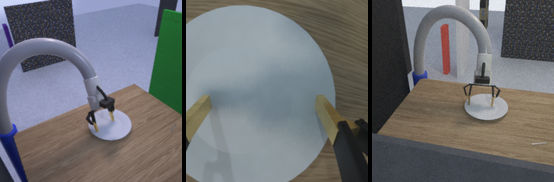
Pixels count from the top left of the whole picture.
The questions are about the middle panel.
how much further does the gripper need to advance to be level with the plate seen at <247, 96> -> 1.2 centimetres
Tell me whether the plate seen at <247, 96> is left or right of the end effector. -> Left
